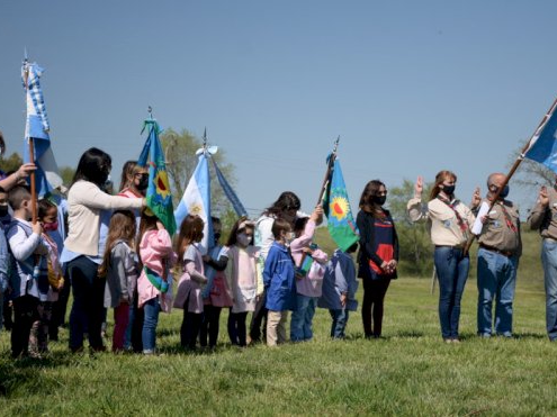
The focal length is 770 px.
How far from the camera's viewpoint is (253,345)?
10.1 m

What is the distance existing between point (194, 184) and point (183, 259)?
1554 mm

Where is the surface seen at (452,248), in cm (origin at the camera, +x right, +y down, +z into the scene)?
(237, 55, 1043)

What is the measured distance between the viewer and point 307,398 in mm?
5817

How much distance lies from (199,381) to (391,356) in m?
2.72

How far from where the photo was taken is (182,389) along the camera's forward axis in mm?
6056

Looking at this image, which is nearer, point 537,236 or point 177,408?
point 177,408

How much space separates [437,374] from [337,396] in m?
1.56

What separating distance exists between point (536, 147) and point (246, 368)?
5.65 meters

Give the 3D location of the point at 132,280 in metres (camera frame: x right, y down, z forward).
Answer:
(-1.59, 0.78, 8.43)

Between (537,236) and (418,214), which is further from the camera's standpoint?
(537,236)

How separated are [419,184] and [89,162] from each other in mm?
4367

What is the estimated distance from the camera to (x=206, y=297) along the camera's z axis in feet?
33.4

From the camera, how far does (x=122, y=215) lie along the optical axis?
8.48 m

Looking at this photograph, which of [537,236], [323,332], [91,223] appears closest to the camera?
[91,223]

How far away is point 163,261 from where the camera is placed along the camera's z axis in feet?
28.4

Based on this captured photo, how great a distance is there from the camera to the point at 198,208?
10.4m

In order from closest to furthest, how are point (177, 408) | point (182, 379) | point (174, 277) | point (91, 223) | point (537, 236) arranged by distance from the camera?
point (177, 408) → point (182, 379) → point (91, 223) → point (174, 277) → point (537, 236)

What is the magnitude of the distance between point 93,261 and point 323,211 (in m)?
3.96

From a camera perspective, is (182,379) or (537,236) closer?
(182,379)

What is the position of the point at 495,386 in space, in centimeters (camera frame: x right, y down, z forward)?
(181, 149, 642)

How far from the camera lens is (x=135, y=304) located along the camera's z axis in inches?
351

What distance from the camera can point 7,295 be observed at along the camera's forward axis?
321 inches
